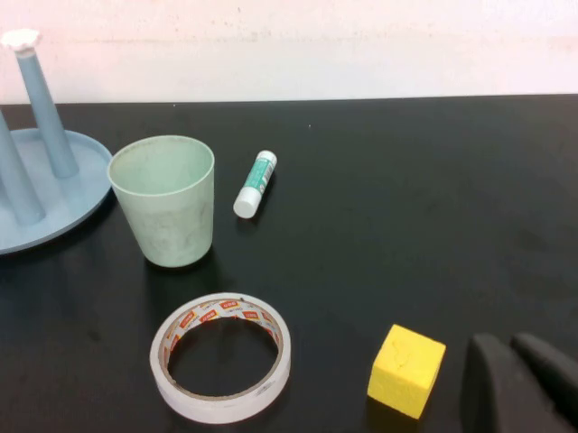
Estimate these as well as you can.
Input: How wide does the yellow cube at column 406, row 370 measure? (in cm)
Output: Roughly 4 centimeters.
